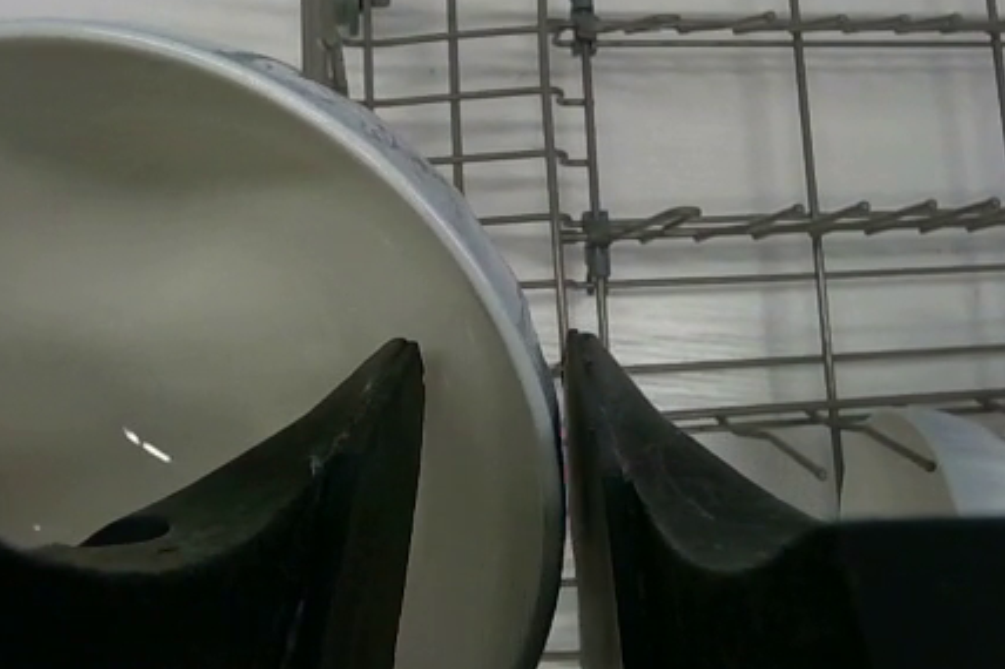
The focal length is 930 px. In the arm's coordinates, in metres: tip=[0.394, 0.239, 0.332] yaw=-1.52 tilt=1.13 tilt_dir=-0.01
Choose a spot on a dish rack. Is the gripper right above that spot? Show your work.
Dish rack: at (893, 130)
Where the gripper would land: (493, 356)
Gap right in the picture ≈ 0.232 m
Gap up in the picture ≈ 0.152 m
Picture right, in the arm's axes = (cos(yaw), sin(yaw)) = (cos(-1.52), sin(-1.52)) = (0.051, -0.999)
Picture up, in the arm's axes = (-sin(yaw), cos(yaw)) = (0.999, 0.051)
Move = gap right · picture right + gap up · picture up = 0.232 · (0.051, -0.999) + 0.152 · (0.999, 0.051) = (0.164, -0.224) m
Target = tip + move = (0.394, 0.239) + (0.164, -0.224) = (0.558, 0.015) m
Length of the move = √(0.164² + (-0.224)²) = 0.278 m
Lined up (within 0.02 m)? 0.278 ≥ 0.02, so no
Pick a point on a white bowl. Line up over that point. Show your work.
White bowl: at (977, 477)
Where the gripper would land: (493, 356)
Gap right in the picture ≈ 0.185 m
Gap up in the picture ≈ -0.021 m
Picture right, in the arm's axes = (cos(yaw), sin(yaw)) = (cos(-1.52), sin(-1.52)) = (0.051, -0.999)
Picture up, in the arm's axes = (-sin(yaw), cos(yaw)) = (0.999, 0.051)
Move = gap right · picture right + gap up · picture up = 0.185 · (0.051, -0.999) + (-0.021) · (0.999, 0.051) = (-0.012, -0.186) m
Target = tip + move = (0.394, 0.239) + (-0.012, -0.186) = (0.382, 0.053) m
Length of the move = √((-0.012)² + (-0.186)²) = 0.186 m
Already lined up (within 0.02 m)? 0.186 ≥ 0.02, so no
